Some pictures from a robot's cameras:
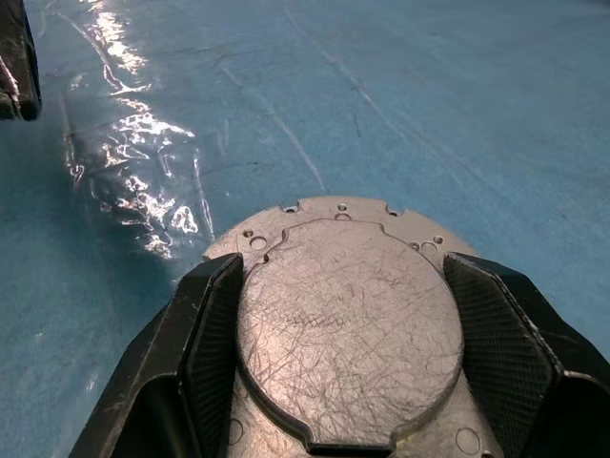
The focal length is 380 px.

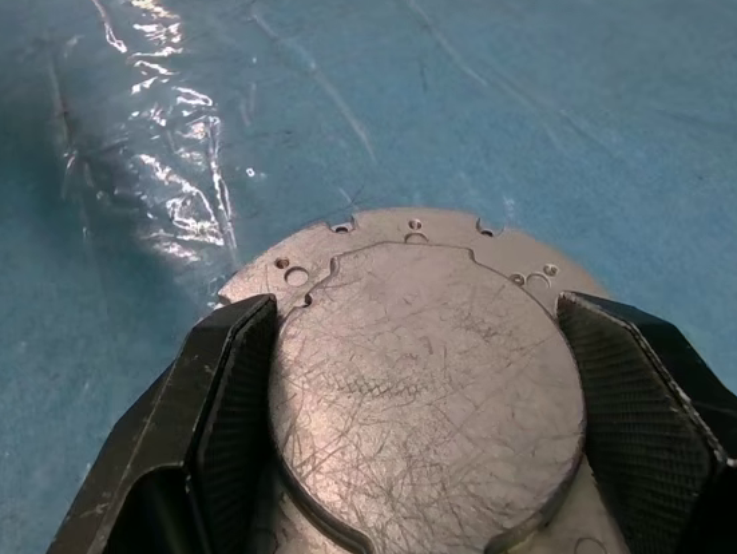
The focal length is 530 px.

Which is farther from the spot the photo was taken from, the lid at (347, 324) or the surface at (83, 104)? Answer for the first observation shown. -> The surface at (83, 104).
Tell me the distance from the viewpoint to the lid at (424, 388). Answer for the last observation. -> About 8.7 cm.
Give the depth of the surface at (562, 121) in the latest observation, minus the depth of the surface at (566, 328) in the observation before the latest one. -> 12.7 cm.
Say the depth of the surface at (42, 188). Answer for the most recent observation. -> About 20.2 cm.
